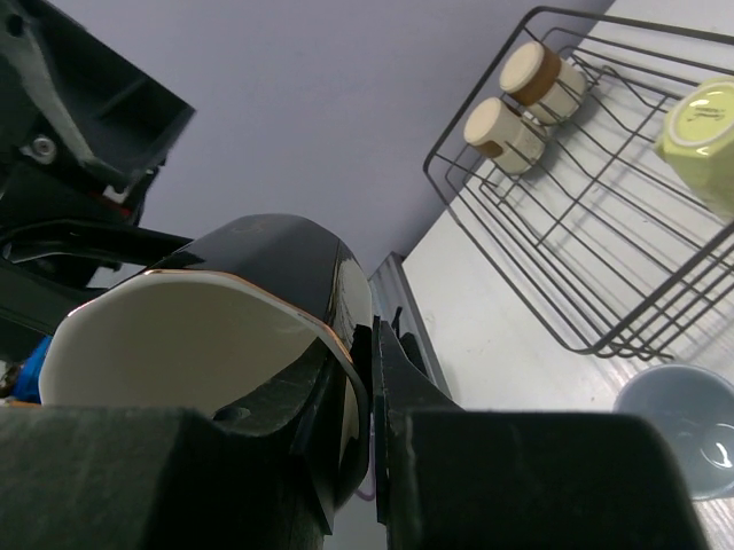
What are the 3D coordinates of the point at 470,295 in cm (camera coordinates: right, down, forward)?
(13.6, 3.2, 64.8)

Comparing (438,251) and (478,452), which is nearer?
(478,452)

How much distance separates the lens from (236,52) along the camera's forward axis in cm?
60.4

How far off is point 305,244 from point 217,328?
0.150ft

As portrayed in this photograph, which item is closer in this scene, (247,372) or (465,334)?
(247,372)

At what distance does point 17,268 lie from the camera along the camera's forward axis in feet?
0.629

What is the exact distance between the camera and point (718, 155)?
0.294 metres

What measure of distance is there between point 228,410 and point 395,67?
663 mm

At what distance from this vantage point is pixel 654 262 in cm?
43.8

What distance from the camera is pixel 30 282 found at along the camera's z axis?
0.620 feet

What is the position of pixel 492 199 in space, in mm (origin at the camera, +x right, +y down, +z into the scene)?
(170, -106, 658)

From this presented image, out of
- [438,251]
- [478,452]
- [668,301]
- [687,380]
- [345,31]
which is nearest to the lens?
[478,452]

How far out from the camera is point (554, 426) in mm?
33

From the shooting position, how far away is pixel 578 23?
0.649m

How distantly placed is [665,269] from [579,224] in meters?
0.128

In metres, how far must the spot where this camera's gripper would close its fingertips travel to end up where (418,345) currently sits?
0.557

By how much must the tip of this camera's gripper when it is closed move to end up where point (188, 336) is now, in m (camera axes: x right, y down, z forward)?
(-0.061, 0.004, 0.009)

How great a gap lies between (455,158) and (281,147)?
0.285 m

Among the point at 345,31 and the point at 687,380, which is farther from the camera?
the point at 345,31

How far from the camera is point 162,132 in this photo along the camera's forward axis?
0.627ft

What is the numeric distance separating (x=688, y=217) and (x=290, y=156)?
21.01 inches

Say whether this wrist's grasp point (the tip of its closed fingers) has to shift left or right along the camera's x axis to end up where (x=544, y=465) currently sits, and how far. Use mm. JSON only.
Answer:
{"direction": "right", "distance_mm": 17}

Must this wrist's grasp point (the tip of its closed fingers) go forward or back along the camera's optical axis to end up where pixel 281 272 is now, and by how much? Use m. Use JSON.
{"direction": "back", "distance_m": 0.023}

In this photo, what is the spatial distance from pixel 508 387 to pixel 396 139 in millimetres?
417

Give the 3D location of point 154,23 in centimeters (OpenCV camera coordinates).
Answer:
(-28.2, -31.7, 56.7)

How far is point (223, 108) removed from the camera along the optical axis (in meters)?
0.646

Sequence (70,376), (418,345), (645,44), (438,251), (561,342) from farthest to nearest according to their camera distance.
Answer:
(438,251) → (418,345) → (645,44) → (561,342) → (70,376)
